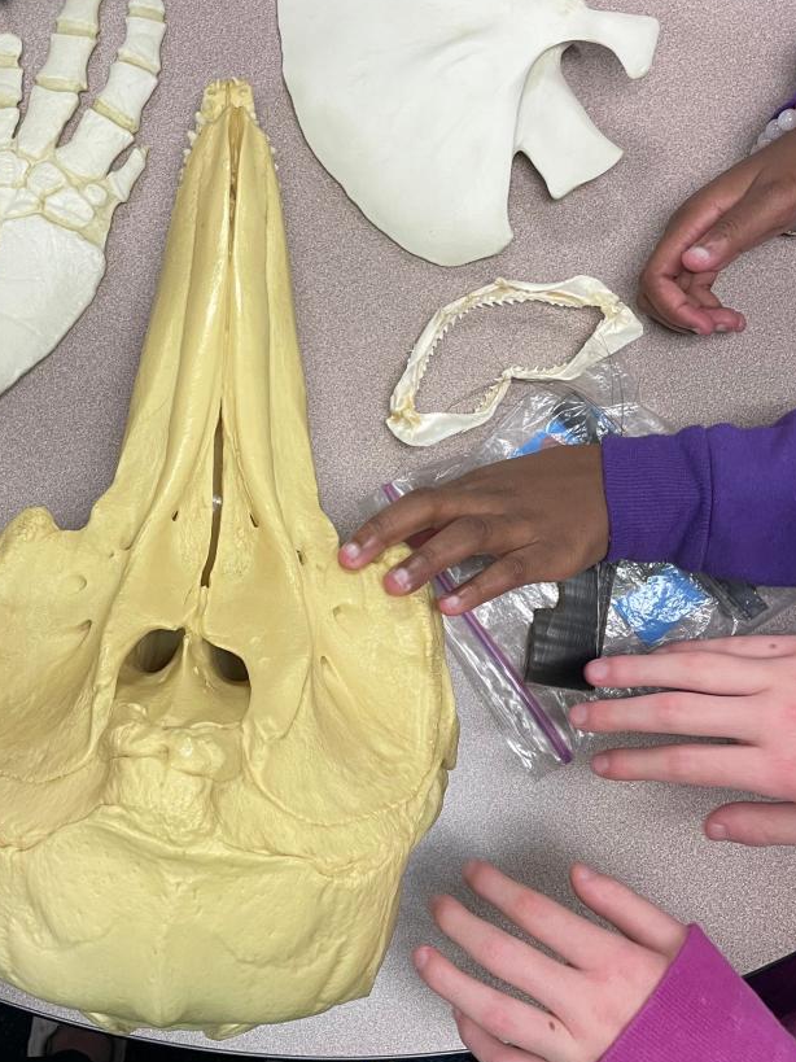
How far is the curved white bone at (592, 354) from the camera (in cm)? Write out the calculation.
Opposite edges: (387, 430), (631, 309)
True size ≈ 20.9 cm
Size in the image = √((631 − 387)² + (430 − 309)²) = 272 px
Focal length ≈ 1160 px
Depth = focal length × true size / size in the image = 1160 × 20.9 / 272 = 89.1 cm
